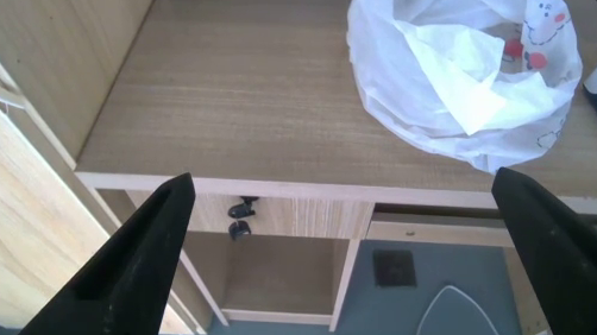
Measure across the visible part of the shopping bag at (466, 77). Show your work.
Physical span ≈ 24.7 cm
Opposite edges: (354, 77), (580, 77)
Apparent span = 580 - 354 = 226 px
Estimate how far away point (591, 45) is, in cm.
52.6
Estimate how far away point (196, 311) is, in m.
0.86
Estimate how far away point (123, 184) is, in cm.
39.6
